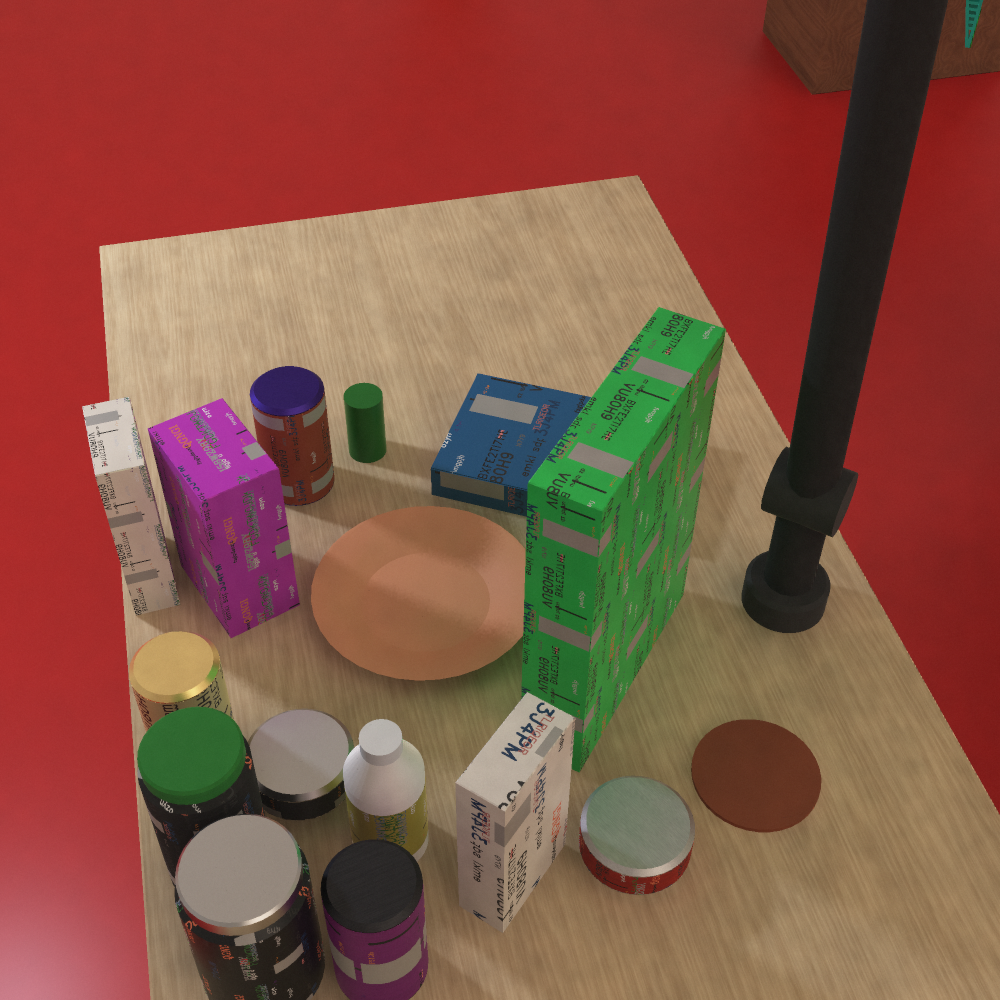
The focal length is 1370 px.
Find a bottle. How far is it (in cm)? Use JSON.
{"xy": [386, 789], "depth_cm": 94.9}
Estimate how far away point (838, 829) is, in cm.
104.8
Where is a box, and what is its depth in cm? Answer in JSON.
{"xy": [513, 810], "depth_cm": 88.2}
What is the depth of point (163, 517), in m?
1.27
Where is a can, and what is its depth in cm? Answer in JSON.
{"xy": [300, 763], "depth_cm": 104.4}
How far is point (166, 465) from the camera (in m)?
1.10
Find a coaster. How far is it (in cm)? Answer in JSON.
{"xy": [756, 775], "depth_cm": 107.6}
